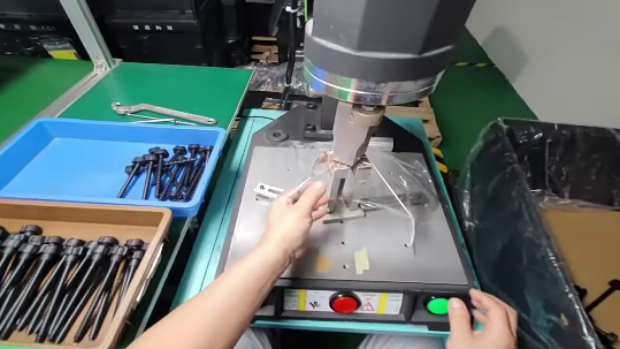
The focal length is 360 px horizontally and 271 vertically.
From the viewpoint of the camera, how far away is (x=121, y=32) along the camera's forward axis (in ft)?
4.460

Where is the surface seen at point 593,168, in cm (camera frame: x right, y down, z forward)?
(63.8, -2.2, 82.4)

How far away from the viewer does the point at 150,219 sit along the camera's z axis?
0.592 meters

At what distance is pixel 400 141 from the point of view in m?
0.826

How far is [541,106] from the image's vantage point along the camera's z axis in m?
2.038

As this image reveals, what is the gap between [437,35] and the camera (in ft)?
0.935

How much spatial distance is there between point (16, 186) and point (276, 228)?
1.722 feet

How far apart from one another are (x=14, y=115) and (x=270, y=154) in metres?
1.269

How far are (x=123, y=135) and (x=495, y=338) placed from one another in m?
0.761

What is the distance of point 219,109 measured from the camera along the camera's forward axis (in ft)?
3.535

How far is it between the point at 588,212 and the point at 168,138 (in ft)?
3.407

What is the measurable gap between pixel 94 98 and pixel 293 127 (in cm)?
66.9

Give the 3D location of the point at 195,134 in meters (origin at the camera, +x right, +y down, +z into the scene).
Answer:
(-0.234, -0.110, 0.722)

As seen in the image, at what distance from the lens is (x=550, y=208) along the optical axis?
2.986 feet

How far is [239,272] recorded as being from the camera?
1.292ft

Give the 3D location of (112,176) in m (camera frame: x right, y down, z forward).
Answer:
(-0.370, 0.002, 0.664)

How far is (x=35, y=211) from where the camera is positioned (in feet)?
1.985

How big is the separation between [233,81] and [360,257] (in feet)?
2.698
